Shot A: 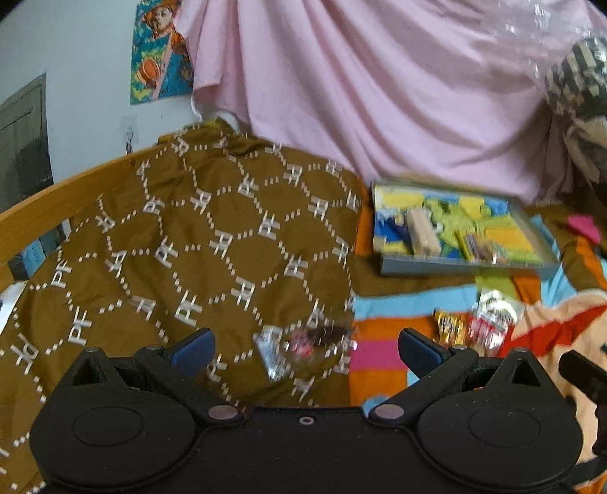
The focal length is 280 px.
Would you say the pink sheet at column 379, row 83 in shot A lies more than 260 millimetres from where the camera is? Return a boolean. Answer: True
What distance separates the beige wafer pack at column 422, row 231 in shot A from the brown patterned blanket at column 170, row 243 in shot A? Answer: 358 millimetres
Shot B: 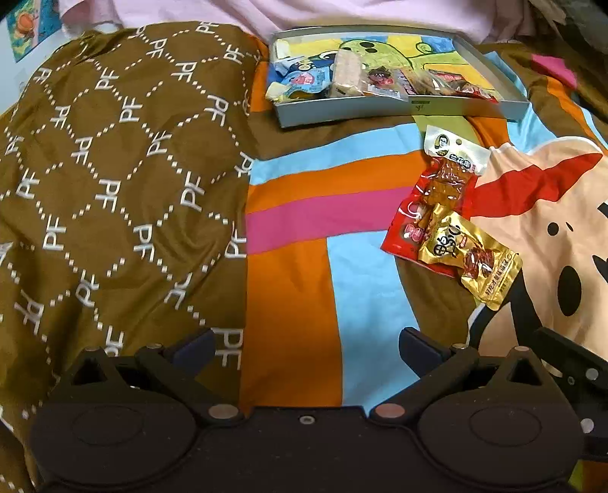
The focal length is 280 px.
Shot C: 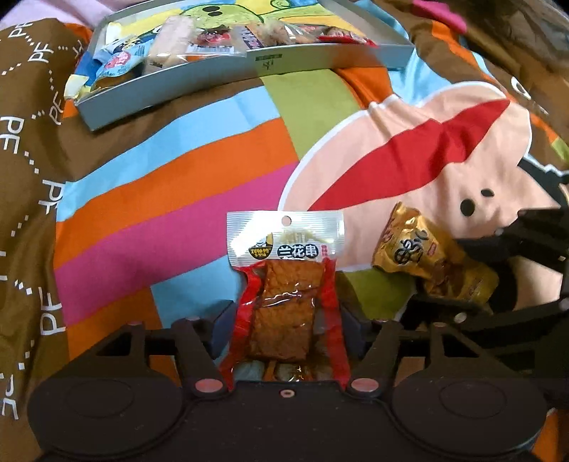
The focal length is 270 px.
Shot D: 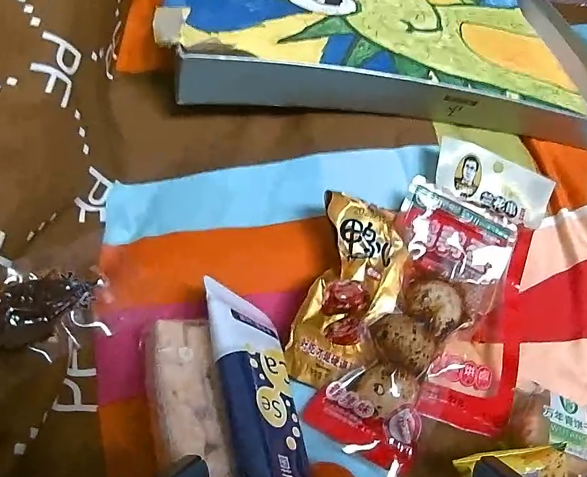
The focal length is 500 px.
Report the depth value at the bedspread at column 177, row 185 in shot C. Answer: 166 millimetres
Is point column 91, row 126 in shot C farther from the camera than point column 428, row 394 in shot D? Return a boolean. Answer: False
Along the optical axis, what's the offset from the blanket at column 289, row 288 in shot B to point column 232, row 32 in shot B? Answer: 46 millimetres
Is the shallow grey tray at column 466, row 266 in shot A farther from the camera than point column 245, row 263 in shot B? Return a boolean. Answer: True
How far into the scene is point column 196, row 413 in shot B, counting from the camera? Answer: 58 millimetres
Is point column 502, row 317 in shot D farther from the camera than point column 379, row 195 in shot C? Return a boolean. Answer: True
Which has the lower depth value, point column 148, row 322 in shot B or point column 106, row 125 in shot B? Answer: Point column 148, row 322 in shot B
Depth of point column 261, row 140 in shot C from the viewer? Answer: 188 millimetres
